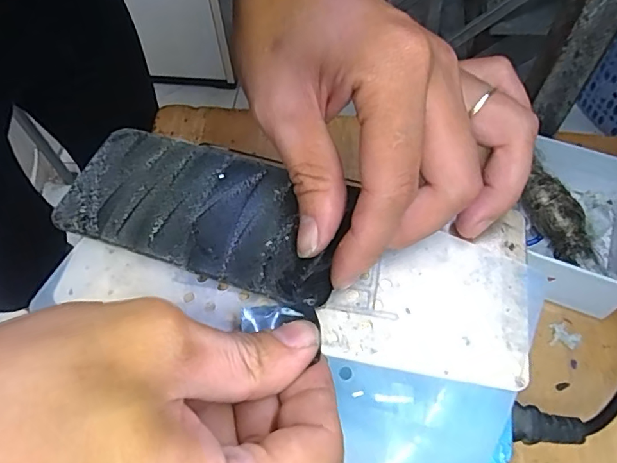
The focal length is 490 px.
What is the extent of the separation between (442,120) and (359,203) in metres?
0.04

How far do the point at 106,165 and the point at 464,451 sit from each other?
0.20 m

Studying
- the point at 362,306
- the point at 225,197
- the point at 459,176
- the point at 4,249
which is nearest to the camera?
the point at 459,176

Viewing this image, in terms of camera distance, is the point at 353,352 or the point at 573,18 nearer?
the point at 353,352

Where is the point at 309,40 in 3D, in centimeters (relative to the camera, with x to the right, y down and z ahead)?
(0.0, -6.9, 17.7)

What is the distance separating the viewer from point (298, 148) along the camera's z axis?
195 mm

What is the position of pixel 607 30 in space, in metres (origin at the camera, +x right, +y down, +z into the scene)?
(0.178, -0.120, 0.293)

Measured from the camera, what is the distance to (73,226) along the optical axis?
21.5cm

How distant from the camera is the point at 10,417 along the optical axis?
106mm

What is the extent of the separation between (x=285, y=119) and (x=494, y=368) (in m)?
0.12

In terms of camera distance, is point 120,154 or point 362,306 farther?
point 120,154

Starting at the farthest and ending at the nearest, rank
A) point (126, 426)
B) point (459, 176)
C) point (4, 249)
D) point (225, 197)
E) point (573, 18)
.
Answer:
point (4, 249) > point (573, 18) > point (225, 197) > point (459, 176) > point (126, 426)

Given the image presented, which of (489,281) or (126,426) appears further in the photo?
(489,281)

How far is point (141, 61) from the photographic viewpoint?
633 millimetres

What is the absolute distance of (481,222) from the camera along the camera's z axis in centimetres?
20.0

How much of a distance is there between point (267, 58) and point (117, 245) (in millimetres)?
101

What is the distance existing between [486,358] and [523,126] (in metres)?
0.09

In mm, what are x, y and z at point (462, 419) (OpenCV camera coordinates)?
(56, 69, 179)

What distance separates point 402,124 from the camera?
0.548 feet

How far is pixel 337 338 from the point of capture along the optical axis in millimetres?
191

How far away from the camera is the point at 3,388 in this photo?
108 millimetres

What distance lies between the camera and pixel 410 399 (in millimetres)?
181

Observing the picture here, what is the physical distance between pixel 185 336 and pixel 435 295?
4.14 inches
